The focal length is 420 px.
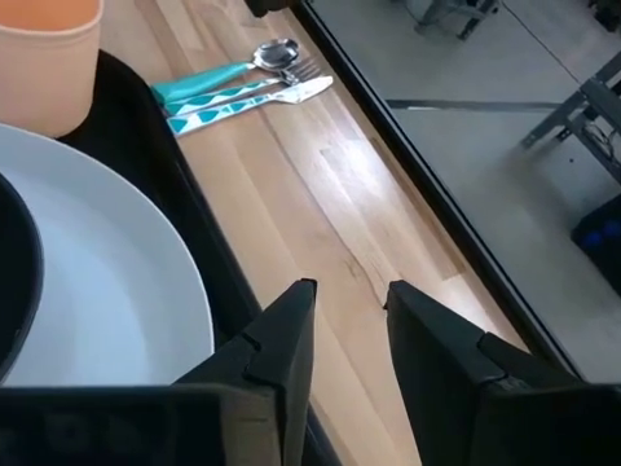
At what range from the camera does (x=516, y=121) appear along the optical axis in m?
2.94

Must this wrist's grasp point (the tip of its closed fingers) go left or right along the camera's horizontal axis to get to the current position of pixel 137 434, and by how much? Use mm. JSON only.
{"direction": "left", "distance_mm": 28}

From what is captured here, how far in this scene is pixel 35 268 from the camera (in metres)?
0.16

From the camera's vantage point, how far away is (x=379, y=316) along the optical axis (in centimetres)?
32.5

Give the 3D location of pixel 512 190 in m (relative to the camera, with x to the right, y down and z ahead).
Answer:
(1.149, -0.238, 2.355)

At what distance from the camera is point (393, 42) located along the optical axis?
2.76 metres

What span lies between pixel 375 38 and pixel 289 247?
2689 millimetres

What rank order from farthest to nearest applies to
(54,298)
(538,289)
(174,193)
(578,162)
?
(578,162) > (538,289) > (174,193) > (54,298)

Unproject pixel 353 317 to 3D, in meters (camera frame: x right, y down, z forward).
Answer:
(0.032, 0.063, 0.314)

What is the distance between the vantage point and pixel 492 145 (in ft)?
8.41

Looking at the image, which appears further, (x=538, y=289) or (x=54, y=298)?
(x=538, y=289)

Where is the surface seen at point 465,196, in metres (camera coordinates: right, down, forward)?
(0.781, -0.186, 2.108)

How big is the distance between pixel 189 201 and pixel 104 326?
9.8cm

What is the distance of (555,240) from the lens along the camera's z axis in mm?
2258

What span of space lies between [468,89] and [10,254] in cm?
310.7

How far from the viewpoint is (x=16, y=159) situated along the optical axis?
0.25 m

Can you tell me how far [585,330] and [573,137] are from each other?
73.12 inches

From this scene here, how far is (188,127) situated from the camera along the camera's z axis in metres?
0.34

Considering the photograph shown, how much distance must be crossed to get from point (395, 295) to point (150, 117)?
0.28 meters

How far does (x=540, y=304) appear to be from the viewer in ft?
6.14

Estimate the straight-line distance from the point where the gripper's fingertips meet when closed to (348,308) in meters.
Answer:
0.21

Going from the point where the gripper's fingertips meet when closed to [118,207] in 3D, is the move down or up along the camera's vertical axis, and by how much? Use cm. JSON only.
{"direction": "up", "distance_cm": 3.3}

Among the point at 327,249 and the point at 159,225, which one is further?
the point at 327,249

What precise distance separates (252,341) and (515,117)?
11.033 ft

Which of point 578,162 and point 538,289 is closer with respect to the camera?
point 538,289

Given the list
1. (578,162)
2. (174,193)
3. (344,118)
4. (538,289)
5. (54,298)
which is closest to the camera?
(54,298)

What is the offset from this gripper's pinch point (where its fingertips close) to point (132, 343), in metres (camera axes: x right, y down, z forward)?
(-0.109, 0.042, 0.120)
